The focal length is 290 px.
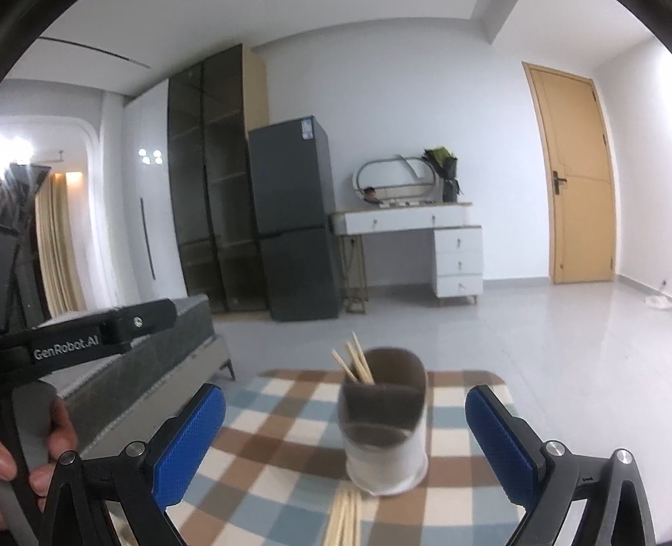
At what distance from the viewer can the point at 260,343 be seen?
1708mm

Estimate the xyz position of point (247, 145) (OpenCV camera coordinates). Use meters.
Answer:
(-0.642, -0.940, 1.881)

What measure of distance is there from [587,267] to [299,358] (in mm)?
2709

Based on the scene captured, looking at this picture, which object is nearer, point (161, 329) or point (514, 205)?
point (161, 329)

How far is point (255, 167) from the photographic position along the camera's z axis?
5.949ft

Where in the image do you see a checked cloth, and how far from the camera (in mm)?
[265,454], 395 mm

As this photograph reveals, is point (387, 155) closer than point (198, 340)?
No

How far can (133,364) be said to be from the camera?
72.5 centimetres

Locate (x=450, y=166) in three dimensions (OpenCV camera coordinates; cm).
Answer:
(83.7, -81.4, 192.2)

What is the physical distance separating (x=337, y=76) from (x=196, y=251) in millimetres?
1893

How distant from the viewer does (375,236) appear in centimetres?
233.1

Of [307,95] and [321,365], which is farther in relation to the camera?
[307,95]

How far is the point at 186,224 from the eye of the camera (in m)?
2.107

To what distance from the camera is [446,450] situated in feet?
1.154

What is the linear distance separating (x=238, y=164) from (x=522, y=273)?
2.494 m

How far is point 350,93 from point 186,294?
2211 mm

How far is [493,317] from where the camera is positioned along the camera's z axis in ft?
5.392

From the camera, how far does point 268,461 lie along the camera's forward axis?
377mm
